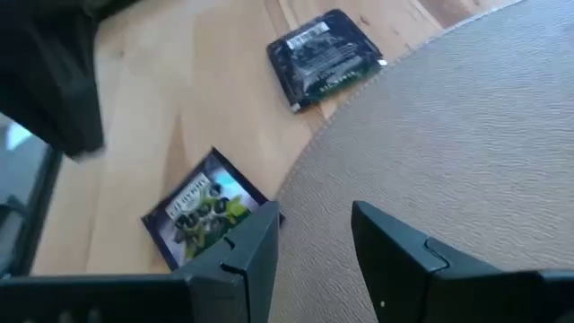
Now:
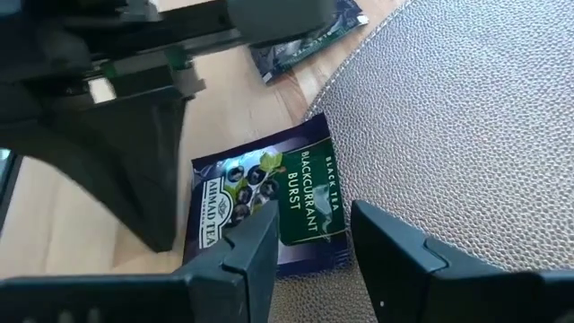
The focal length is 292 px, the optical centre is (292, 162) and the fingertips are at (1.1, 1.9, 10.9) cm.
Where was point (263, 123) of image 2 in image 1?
[292, 149]
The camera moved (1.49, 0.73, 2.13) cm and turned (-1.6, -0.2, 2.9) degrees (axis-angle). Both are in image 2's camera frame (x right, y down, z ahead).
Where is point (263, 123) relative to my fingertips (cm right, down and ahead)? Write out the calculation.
Same point in image 1: (292, 149)
Lens distortion: small
With the camera's turn undone = (292, 149) rotated by (1.6, 0.2, -2.9) degrees = (292, 141)
Disparity in x = 292 - 263 = 29 px
Pixels from centre = 292 - 292 = 0 px
Depth = (focal length * move right - pixels from centre * move ahead) / disparity = (292 * 1.49 - 0 * 2.13) / 29 = (435.08 - 0) / 29 = 435.08 / 29 = 15.0 cm
Right of the camera = (x - centre x) * depth / focal length = (263 - 292) * 15.0 / 292 = -1.5 cm
Down from the camera = (y - centre y) * depth / focal length = (123 - 162) * 15.0 / 292 = -2.0 cm
Offset = (right, down, depth) - fingertips = (-1.5, -2.0, 15.0) - (1.1, 1.9, 10.9) = (-2.6, -3.9, 4.1) cm
Is that point where the fingertips would close? no
